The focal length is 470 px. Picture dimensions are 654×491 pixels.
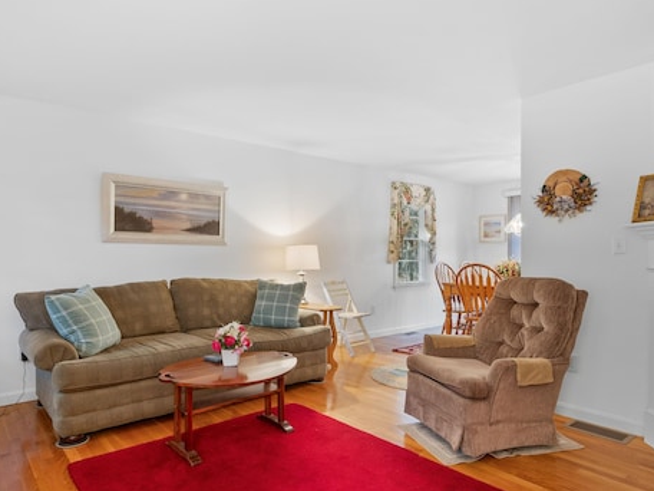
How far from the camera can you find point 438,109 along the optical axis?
3799 mm

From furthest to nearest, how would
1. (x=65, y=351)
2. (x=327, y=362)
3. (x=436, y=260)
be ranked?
(x=436, y=260) > (x=327, y=362) > (x=65, y=351)

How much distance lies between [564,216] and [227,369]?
2.48m

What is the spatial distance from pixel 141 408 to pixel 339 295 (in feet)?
9.69

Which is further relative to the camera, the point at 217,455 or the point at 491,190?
the point at 491,190

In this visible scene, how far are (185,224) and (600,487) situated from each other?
3.52 metres

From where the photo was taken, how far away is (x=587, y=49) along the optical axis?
2.76 metres

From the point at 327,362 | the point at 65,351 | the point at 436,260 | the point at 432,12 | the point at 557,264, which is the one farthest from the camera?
the point at 436,260

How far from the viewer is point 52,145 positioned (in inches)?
139

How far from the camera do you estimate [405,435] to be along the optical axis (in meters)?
2.88

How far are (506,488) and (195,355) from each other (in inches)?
80.2

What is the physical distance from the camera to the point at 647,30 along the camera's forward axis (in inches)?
101

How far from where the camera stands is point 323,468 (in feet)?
7.96

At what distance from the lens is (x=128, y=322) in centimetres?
349

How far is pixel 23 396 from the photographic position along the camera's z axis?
3.37 meters

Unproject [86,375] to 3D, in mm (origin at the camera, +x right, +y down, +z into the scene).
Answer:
(-1408, 760, 2687)

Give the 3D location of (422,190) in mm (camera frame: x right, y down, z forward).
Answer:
(1351, -787, 6823)

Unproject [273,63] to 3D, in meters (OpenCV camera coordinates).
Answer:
(-0.33, -1.10, 2.87)

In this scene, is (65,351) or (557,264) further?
(557,264)

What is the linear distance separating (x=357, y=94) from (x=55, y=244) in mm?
2554

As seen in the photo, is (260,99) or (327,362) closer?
(260,99)

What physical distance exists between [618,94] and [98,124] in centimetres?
378

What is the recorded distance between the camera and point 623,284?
307cm
